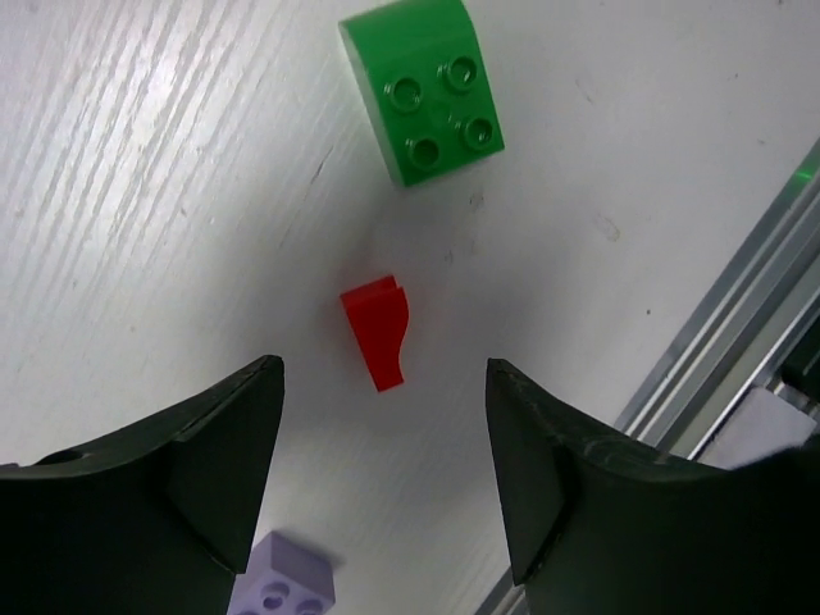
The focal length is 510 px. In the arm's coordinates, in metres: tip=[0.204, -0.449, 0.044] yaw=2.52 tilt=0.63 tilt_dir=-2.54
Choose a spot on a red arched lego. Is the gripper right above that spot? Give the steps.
Red arched lego: pixel (377, 310)
Going straight down, the gripper lands at: (374, 353)
Gap right in the picture ≈ 0.001 m
Gap up in the picture ≈ 0.014 m
Picture right, in the arm's axes = (cos(yaw), sin(yaw)) = (cos(2.52), sin(2.52)) = (-0.813, 0.582)
Picture up, in the arm's axes = (-sin(yaw), cos(yaw)) = (-0.582, -0.813)
Move = gap right × picture right + gap up × picture up = 0.001 × (-0.813, 0.582) + 0.014 × (-0.582, -0.813) = (-0.009, -0.011) m
Goal = tip + move = (0.204, -0.449) + (-0.009, -0.011) = (0.195, -0.460) m
Distance to move = √((-0.009)² + (-0.011)²) = 0.014 m
Lined up (within 0.02 m)? 0.014 < 0.02, so yes
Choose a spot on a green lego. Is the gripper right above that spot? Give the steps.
Green lego: pixel (414, 51)
Going straight down, the gripper lands at: (374, 353)
Gap right in the picture ≈ 0.011 m
Gap up in the picture ≈ 0.086 m
Picture right, in the arm's axes = (cos(yaw), sin(yaw)) = (cos(2.52), sin(2.52)) = (-0.813, 0.582)
Picture up, in the arm's axes = (-sin(yaw), cos(yaw)) = (-0.582, -0.813)
Move = gap right × picture right + gap up × picture up = 0.011 × (-0.813, 0.582) + 0.086 × (-0.582, -0.813) = (-0.059, -0.064) m
Goal = tip + move = (0.204, -0.449) + (-0.059, -0.064) = (0.145, -0.513) m
Distance to move = √((-0.059)² + (-0.064)²) = 0.087 m
Lined up (within 0.02 m)? 0.087 ≥ 0.02, so no
